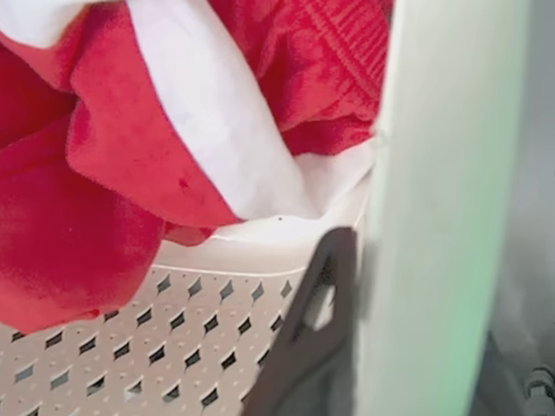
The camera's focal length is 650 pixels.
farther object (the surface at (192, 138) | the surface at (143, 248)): The surface at (143, 248)
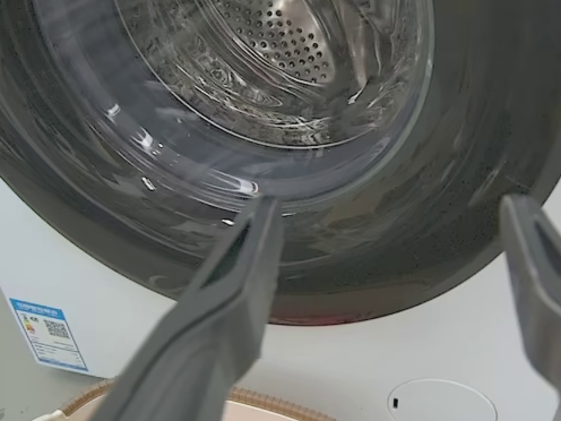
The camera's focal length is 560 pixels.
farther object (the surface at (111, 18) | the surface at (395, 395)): The surface at (395, 395)
